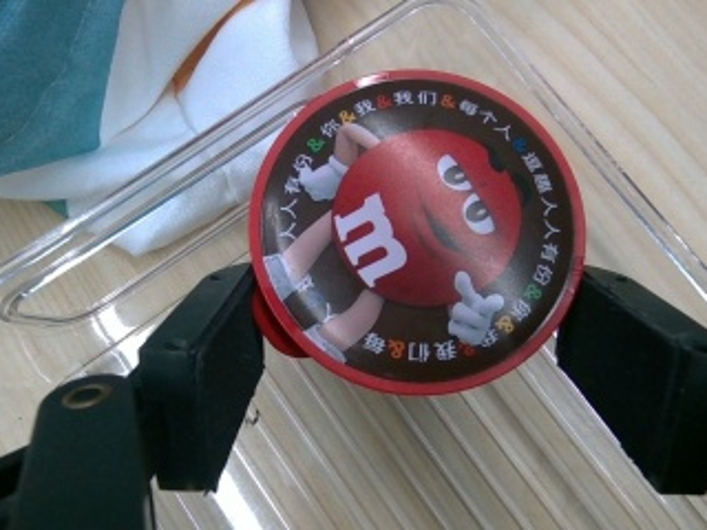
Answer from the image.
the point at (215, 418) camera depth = 7.1cm
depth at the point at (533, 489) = 15.5cm
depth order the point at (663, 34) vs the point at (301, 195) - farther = The point at (663, 34)
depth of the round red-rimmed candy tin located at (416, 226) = 7.8cm
